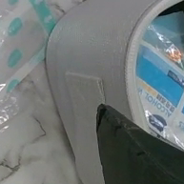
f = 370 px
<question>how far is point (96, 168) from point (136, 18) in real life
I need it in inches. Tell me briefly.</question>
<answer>They're about 4.0 in apart.</answer>
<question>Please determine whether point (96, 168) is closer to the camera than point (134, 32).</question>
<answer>no</answer>
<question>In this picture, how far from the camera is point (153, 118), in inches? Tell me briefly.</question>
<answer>Point (153, 118) sits about 10.0 in away.</answer>
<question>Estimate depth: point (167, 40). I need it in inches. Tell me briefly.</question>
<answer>10.7 in, roughly.</answer>
